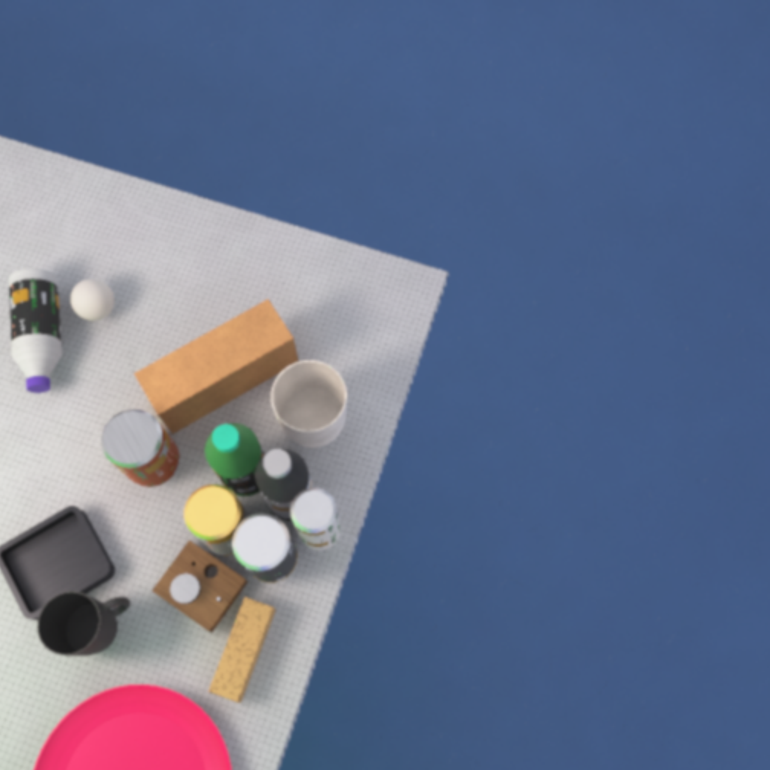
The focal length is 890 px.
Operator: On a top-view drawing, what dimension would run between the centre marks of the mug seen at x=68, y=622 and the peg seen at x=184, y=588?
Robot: 5.0 inches
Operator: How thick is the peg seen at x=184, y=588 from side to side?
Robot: 1.4 inches
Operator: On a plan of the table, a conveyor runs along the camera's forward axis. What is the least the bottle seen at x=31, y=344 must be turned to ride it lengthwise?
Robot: 11 degrees
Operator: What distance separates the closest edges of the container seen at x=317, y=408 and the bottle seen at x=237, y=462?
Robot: 1.4 inches
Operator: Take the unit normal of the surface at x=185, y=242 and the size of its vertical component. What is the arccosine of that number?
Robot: 0 degrees
